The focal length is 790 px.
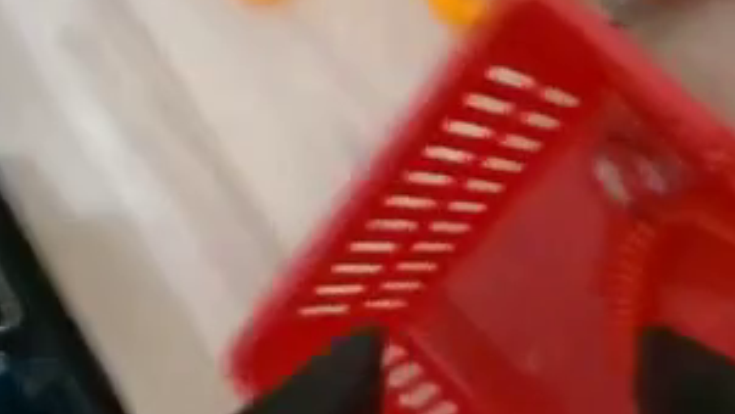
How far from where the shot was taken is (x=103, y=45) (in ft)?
0.90

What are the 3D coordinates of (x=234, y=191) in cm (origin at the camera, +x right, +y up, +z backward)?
(-4.0, 0.5, -25.0)

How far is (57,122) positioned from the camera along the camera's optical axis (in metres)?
0.29

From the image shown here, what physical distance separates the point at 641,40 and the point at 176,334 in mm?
172

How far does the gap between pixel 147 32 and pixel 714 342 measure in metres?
0.20

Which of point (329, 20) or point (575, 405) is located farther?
point (329, 20)

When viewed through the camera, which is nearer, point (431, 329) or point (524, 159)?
point (524, 159)

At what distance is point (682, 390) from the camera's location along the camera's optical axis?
8.6cm

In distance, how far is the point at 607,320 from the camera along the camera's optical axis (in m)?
0.19

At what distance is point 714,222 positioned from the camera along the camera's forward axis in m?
0.17

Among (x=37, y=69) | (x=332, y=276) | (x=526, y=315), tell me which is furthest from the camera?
(x=37, y=69)

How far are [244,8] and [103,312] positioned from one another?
11.7 centimetres

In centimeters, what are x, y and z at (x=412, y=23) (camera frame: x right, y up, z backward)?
(1.3, 5.0, -21.5)

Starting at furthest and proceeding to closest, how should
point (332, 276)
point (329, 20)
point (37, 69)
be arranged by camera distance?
point (37, 69) → point (329, 20) → point (332, 276)

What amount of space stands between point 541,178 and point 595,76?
0.108 ft

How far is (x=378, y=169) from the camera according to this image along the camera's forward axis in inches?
6.28

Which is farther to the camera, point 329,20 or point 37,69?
point 37,69

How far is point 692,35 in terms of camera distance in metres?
0.18

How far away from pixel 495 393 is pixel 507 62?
0.307 ft

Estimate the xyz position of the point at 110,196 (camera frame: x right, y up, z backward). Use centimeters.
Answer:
(-8.6, 0.4, -27.7)

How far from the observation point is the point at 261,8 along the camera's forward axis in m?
0.24

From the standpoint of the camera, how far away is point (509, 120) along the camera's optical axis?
17.2 cm

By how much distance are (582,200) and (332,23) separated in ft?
0.29
